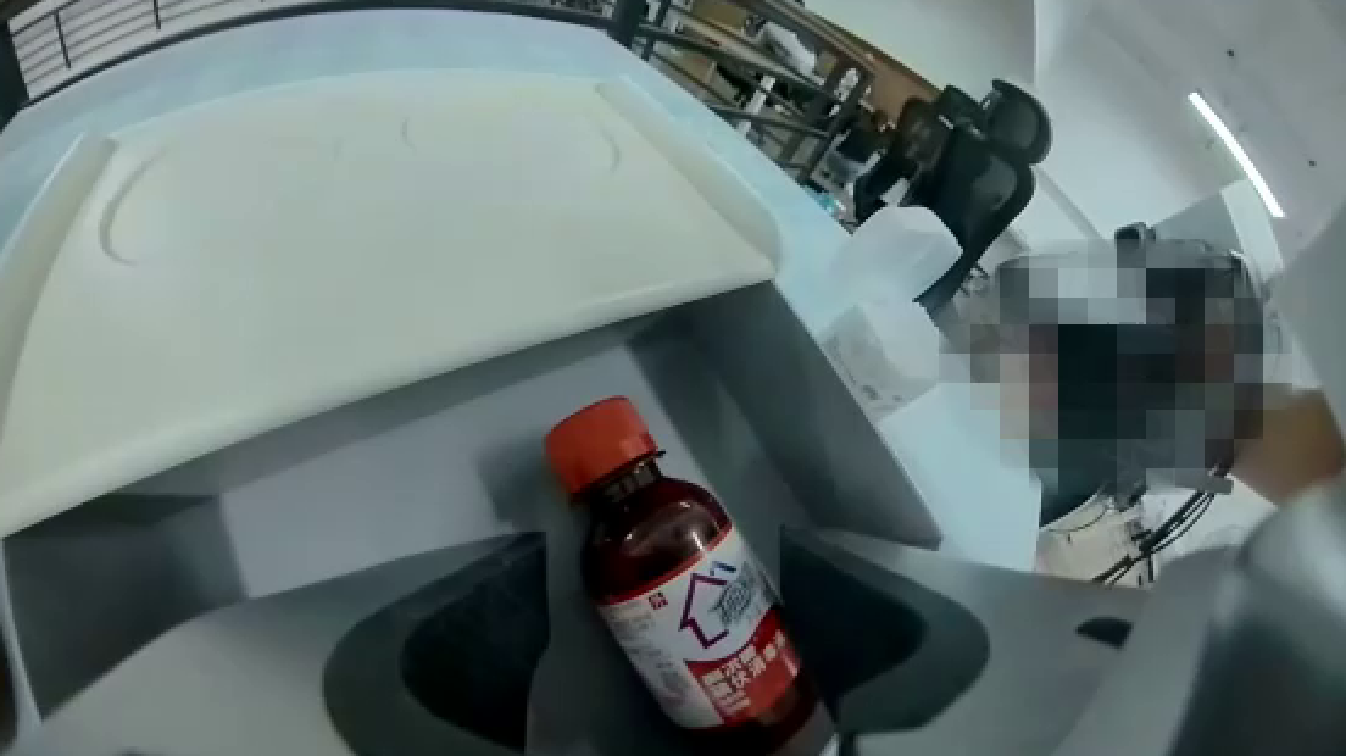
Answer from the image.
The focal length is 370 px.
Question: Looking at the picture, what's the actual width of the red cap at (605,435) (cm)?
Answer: 1.9 cm.

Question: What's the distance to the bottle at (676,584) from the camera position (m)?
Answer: 0.078 m.

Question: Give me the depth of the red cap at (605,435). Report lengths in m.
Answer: 0.095 m.

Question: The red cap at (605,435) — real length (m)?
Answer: 0.028 m.

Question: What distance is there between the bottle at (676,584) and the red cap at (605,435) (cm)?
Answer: 4.1 cm.

